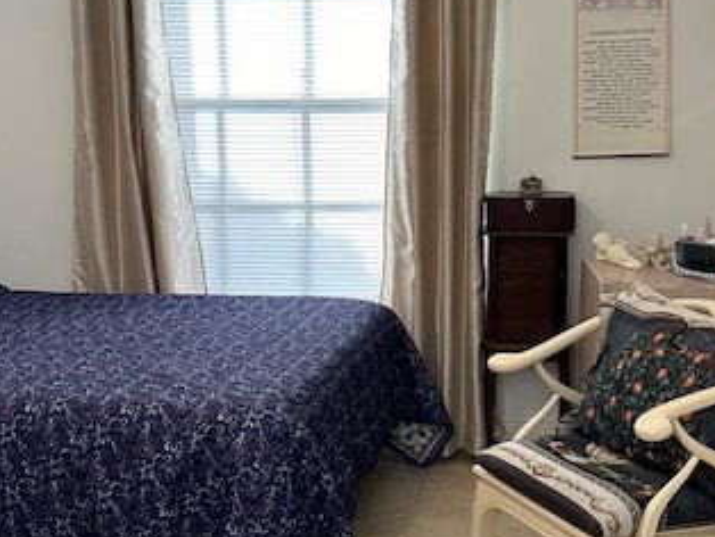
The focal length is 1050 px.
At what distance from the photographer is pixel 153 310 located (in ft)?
11.1

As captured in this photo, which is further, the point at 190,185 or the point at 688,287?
the point at 190,185

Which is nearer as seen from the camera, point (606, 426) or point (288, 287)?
point (606, 426)

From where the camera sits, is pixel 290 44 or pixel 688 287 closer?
pixel 688 287

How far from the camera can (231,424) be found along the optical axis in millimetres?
2417

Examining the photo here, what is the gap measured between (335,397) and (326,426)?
5.2 inches

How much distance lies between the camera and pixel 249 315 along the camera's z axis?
10.8 feet

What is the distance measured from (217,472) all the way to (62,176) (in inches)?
75.4

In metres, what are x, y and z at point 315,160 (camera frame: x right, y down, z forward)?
(-0.15, -0.39, 3.85)

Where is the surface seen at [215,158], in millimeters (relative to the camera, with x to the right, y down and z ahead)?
(-524, -409, 3921)

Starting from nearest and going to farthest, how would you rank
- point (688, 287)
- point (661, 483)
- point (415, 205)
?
point (661, 483), point (688, 287), point (415, 205)

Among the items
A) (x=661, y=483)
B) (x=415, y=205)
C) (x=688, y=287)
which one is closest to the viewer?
(x=661, y=483)

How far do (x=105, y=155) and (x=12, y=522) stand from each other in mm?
1614

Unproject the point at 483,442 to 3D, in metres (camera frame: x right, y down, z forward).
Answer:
(0.45, 0.61, 3.67)

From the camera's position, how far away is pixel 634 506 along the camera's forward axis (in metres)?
2.18

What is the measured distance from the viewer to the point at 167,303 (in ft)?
11.4

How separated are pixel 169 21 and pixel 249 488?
2061 mm

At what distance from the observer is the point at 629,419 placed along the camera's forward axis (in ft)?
7.89

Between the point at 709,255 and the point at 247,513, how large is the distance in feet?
5.26

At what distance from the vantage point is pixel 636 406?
7.85 ft

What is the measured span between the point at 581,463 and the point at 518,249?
121cm

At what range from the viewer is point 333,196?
3.86 m

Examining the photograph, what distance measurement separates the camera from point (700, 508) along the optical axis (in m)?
2.26
